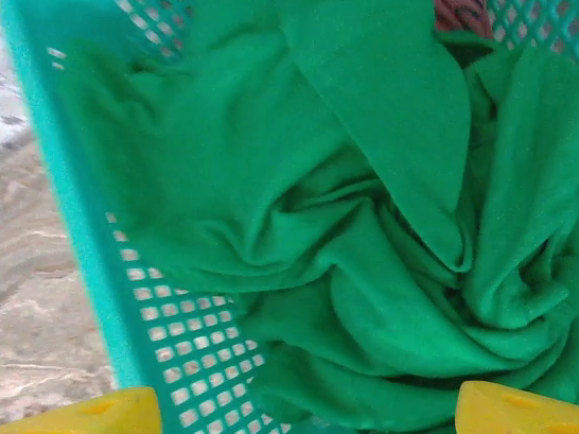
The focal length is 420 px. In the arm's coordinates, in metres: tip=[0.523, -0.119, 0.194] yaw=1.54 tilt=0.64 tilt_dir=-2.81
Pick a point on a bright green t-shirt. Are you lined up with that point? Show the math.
Bright green t-shirt: at (367, 205)
Where the gripper would land, going straight down: (359, 360)
Error right in the picture ≈ 0.007 m
Error up in the picture ≈ 0.063 m
Picture right, in the arm's axes = (cos(yaw), sin(yaw)) = (cos(1.54), sin(1.54)) = (0.031, 1.000)
Picture up, in the arm's axes = (-sin(yaw), cos(yaw)) = (-1.000, 0.031)
Move = error right · picture right + error up · picture up = 0.007 · (0.031, 1.000) + 0.063 · (-1.000, 0.031) = (-0.063, 0.009) m
Target = tip + move = (0.523, -0.119) + (-0.063, 0.009) = (0.460, -0.110) m
Distance to move = √((-0.063)² + 0.009²) = 0.064 m
Lined up (within 0.02 m)? 0.064 ≥ 0.02, so no
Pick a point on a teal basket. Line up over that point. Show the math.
Teal basket: at (133, 311)
Where the gripper would land, going straight down: (359, 360)
Error right in the picture ≈ -0.104 m
Error up in the picture ≈ 0.023 m
Picture right, in the arm's axes = (cos(yaw), sin(yaw)) = (cos(1.54), sin(1.54)) = (0.031, 1.000)
Picture up, in the arm's axes = (-sin(yaw), cos(yaw)) = (-1.000, 0.031)
Move = error right · picture right + error up · picture up = -0.104 · (0.031, 1.000) + 0.023 · (-1.000, 0.031) = (-0.026, -0.103) m
Target = tip + move = (0.523, -0.119) + (-0.026, -0.103) = (0.497, -0.222) m
Distance to move = √((-0.026)² + (-0.103)²) = 0.106 m
Already lined up (within 0.02 m)? 0.106 ≥ 0.02, so no
